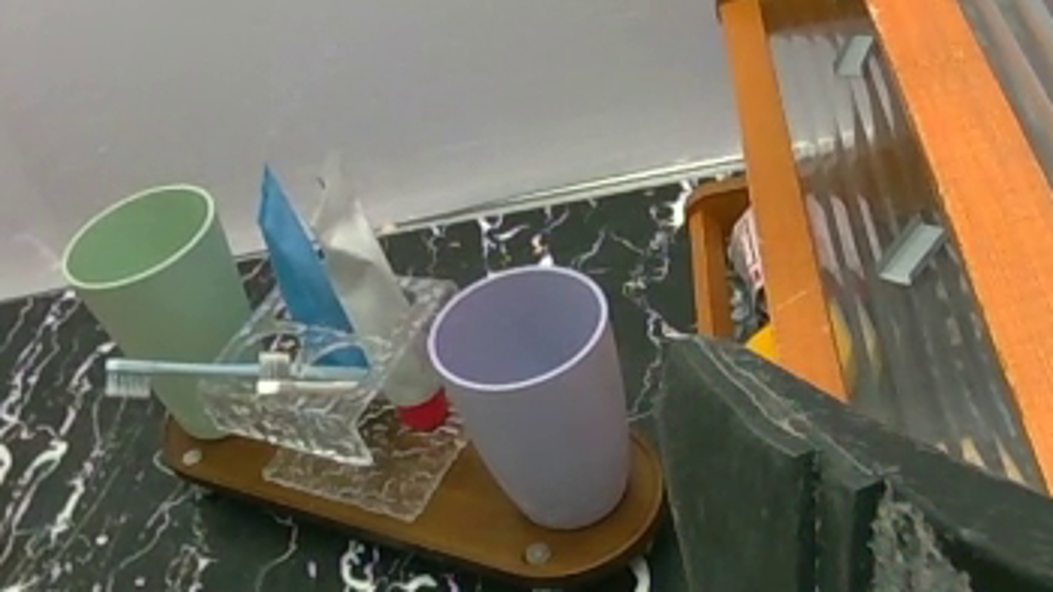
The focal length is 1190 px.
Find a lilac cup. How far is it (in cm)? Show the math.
Position in the image: (524, 341)
Edges: (491, 276), (610, 512)
Size in pixels = sqrt((610 - 491)**2 + (512 - 276)**2) = 264 px
True size ~ 11.8 cm
Distance = focal length * true size / size in pixels = 1190 * 11.8 / 264 = 53.2 cm
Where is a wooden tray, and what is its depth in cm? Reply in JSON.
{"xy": [470, 527], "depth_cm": 56.2}
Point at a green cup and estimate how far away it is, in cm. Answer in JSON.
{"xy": [182, 320], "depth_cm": 61.5}
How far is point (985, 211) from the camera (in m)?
0.232
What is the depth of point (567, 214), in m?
0.785
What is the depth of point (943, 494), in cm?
9.1
